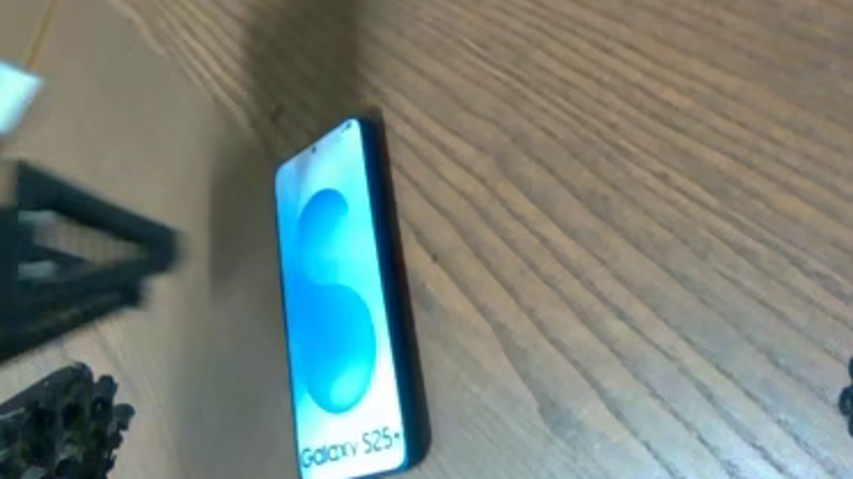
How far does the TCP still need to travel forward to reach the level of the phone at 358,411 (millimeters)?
162 millimeters

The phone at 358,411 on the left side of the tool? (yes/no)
yes

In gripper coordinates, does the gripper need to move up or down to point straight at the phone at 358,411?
down

